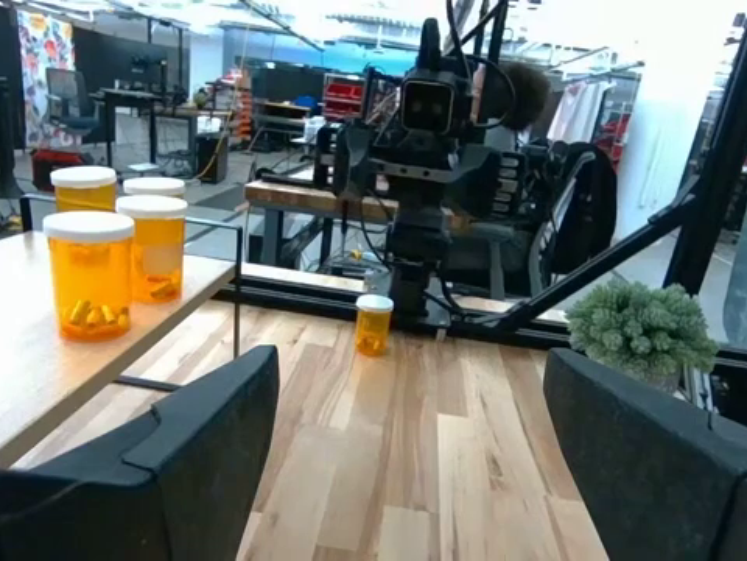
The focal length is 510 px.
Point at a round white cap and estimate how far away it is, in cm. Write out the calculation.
Pixel: (84, 176)
Edges: (50, 176), (115, 176)
Apparent size = 115 - 50 = 65 px
Physical size ~ 4.8 cm
Depth = focal length * physical size / apparent size = 510 * 4.8 / 65 = 37.7 cm
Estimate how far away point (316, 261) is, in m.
2.62
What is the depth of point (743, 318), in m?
2.54
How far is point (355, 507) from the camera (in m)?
0.38
